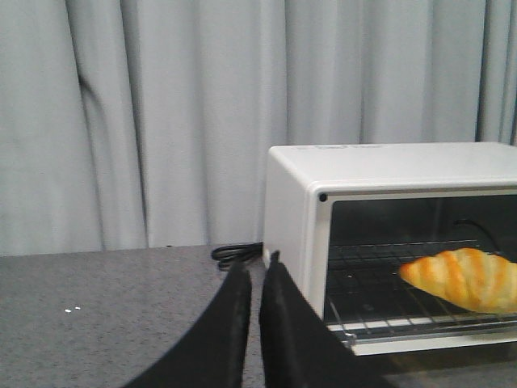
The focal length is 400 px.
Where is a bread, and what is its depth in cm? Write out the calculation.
Pixel: (474, 279)
Edges: (454, 303), (470, 248)
Span in pixels = sqrt((470 - 454)^2 + (303 - 248)^2) = 57 px
Actual span ≈ 5.9 cm
Depth = focal length * actual span / span in pixels = 400 * 5.9 / 57 = 41.4 cm
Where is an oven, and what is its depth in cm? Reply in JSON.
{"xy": [418, 183], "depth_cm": 37.6}
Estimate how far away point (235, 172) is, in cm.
71.4
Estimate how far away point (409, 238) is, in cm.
57.1
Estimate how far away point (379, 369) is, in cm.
42.0
